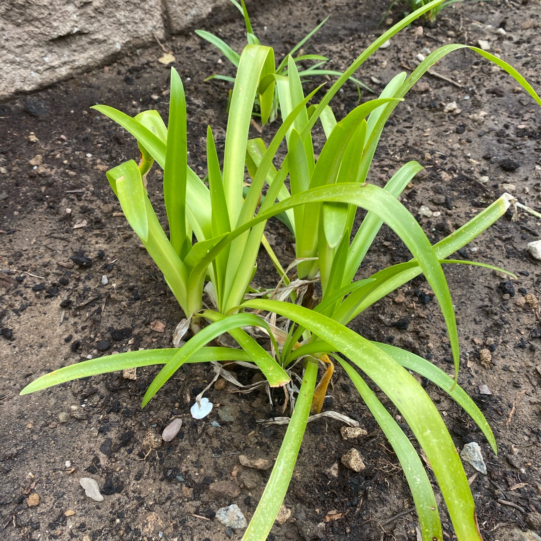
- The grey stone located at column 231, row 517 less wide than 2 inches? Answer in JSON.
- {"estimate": true}
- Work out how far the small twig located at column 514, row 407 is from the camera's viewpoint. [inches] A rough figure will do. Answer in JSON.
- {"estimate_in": 27}
